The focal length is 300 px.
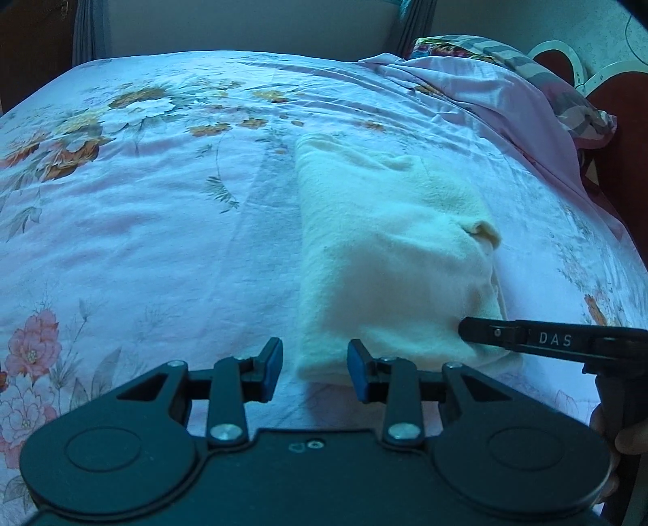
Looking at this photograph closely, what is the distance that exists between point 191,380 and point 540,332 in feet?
0.581

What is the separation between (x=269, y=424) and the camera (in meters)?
0.151

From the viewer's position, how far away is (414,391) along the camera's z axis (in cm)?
7.7

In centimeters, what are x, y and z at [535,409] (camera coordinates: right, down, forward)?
(5.7, 3.5, 5.7)

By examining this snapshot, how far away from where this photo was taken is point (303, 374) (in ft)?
0.483

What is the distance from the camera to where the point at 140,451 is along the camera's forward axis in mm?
48

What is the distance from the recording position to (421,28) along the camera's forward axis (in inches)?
48.25

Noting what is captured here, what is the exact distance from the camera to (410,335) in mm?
173

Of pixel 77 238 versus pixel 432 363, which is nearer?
pixel 432 363

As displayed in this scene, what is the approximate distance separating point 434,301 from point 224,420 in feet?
0.520

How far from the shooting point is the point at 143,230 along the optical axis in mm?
227

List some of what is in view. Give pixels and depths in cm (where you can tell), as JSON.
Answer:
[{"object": "flowered bed sheet", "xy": [161, 226], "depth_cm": 23.4}, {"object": "dark headboard", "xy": [619, 134]}, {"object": "cream knitted garment", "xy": [388, 259], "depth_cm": 18.3}, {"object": "patterned pillow", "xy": [538, 68]}, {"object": "crumpled pink blanket", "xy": [478, 101], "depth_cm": 60.0}]

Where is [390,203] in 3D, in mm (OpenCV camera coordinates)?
(61, -58, 238)

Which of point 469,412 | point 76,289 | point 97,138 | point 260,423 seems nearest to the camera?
point 469,412

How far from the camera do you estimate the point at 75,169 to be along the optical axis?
26.8cm

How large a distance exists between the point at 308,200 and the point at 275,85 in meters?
0.461

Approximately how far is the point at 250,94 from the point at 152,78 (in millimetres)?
308

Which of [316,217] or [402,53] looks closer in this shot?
[316,217]
